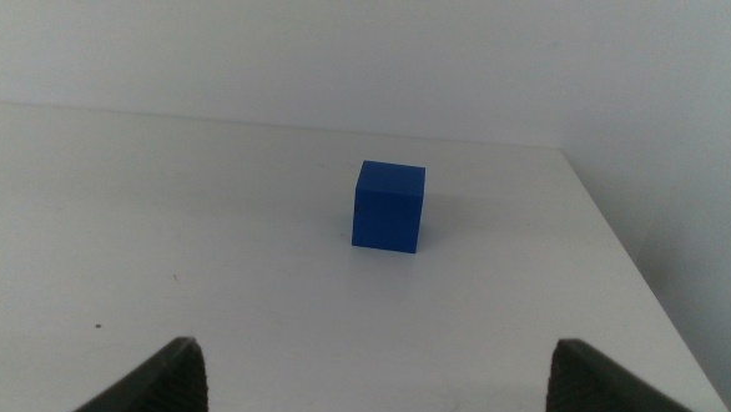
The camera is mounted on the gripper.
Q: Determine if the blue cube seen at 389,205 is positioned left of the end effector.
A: No.
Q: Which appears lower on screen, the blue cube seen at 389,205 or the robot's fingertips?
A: The robot's fingertips.
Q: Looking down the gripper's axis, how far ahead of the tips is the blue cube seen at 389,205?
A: 29.9 cm.
